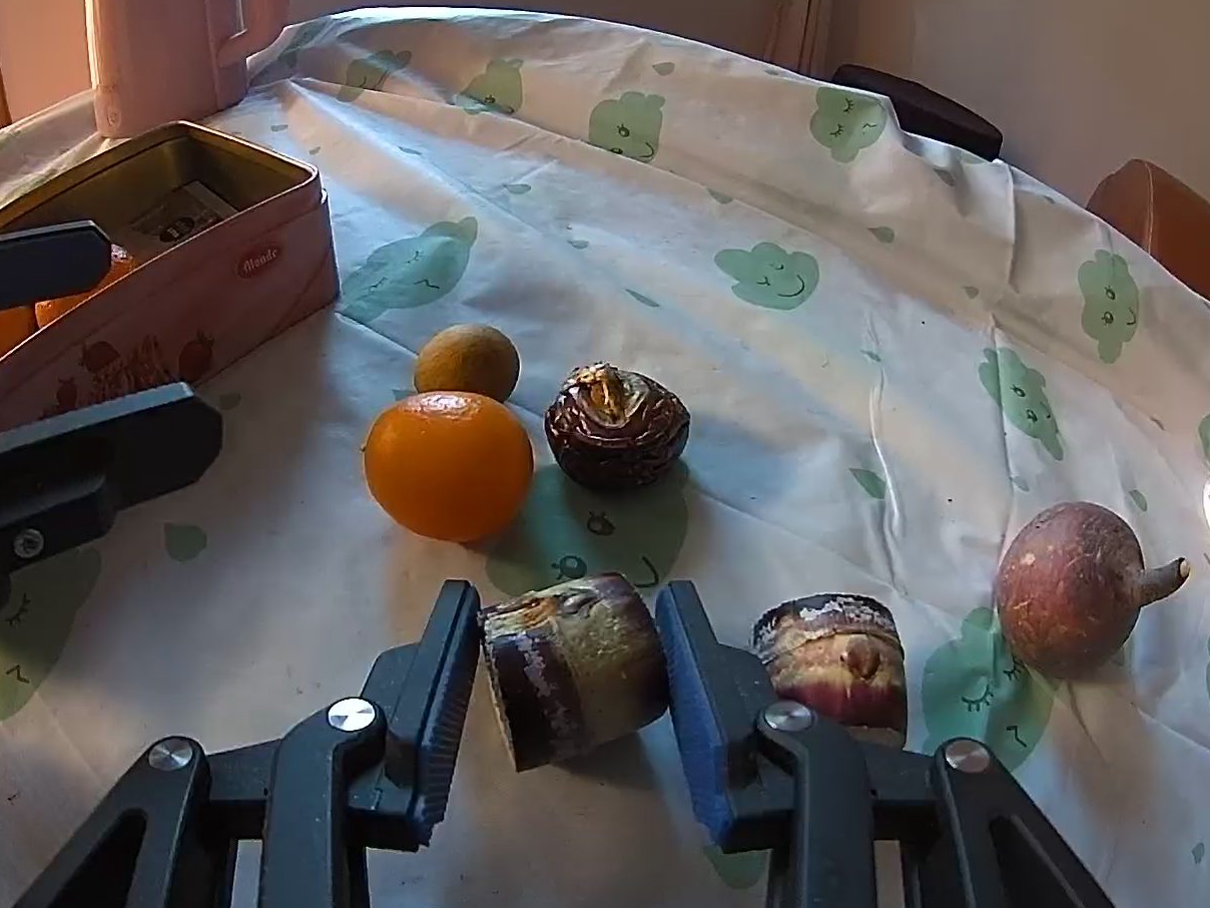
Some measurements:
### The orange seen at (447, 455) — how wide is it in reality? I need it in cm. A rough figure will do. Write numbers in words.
four centimetres

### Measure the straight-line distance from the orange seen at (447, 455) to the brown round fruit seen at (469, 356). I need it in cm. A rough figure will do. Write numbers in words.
four centimetres

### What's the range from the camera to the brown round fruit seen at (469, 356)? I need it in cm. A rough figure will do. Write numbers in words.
sixteen centimetres

